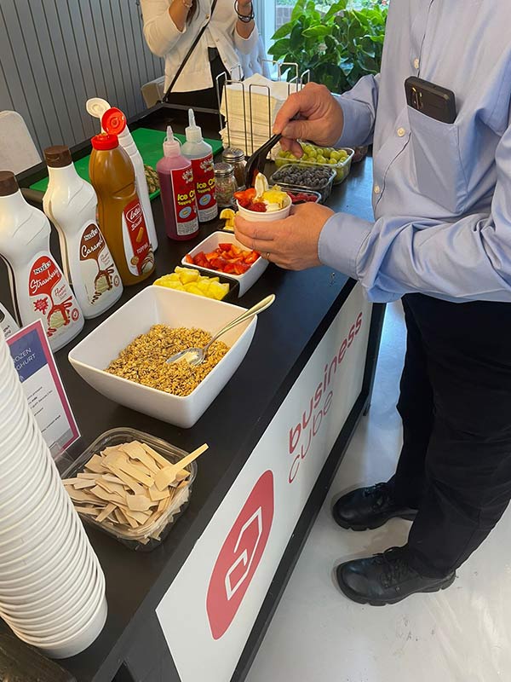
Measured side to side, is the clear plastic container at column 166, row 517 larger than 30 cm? No
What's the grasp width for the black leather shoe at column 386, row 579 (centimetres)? 11.0 cm
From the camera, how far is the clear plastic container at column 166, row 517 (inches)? 34.5 in
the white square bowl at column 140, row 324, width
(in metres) 0.249 m
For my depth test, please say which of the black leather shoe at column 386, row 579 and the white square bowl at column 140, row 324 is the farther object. The black leather shoe
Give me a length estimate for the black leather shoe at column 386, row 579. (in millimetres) 235 mm
